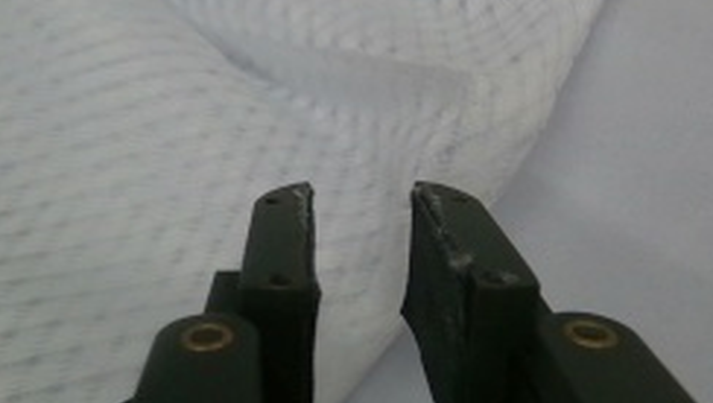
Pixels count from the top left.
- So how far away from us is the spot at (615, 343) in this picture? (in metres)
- 0.073m
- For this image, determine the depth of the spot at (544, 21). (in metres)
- 0.156m
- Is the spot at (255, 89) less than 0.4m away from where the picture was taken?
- yes
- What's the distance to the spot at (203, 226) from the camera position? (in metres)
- 0.143m
